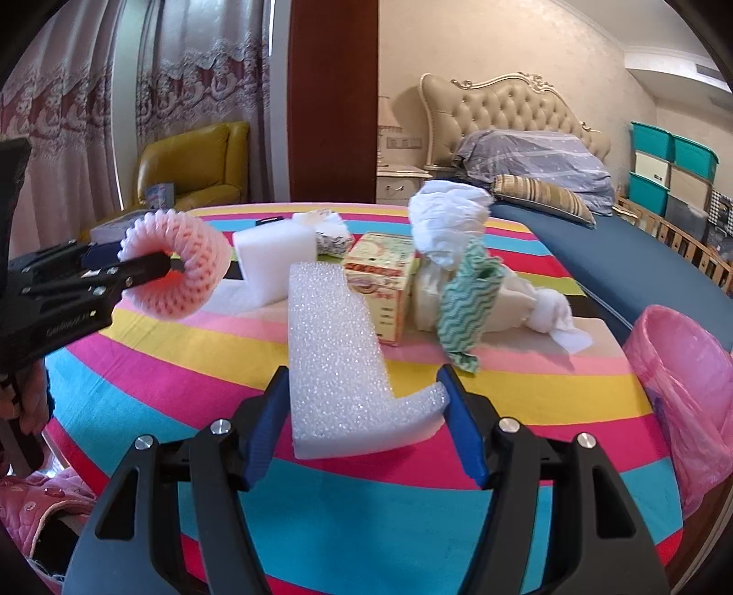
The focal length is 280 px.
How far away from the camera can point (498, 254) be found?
355mm

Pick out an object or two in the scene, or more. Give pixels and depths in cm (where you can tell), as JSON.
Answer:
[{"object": "bed", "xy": [642, 256]}, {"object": "striped tablecloth", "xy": [183, 389], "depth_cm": 16.4}, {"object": "L-shaped white foam block", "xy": [335, 362], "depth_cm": 10.7}, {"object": "printed carton box", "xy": [385, 279], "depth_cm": 18.9}, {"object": "pink-lined trash bin", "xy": [683, 380]}, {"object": "green wavy cloth", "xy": [467, 302], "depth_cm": 18.2}]

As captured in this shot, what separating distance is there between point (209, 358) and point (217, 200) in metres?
1.220

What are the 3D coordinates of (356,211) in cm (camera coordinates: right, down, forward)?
(-1.6, -16.7, 50.6)

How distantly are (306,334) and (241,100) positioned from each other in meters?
2.014

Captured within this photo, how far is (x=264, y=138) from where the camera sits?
153.0 centimetres

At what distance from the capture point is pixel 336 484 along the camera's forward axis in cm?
12.0

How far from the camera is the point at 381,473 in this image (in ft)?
0.413

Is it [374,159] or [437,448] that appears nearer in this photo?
[437,448]

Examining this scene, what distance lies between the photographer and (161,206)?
48.19 inches

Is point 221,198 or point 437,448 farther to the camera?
point 221,198

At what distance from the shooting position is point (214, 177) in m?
1.373

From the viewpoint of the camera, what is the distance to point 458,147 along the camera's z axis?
1.608 m

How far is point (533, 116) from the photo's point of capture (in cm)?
159.3

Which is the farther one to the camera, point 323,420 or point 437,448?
point 437,448

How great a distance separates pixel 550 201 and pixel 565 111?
154.1cm

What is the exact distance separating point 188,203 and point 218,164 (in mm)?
540

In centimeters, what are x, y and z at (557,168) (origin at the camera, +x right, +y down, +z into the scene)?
(124.5, -86.3, 135.8)
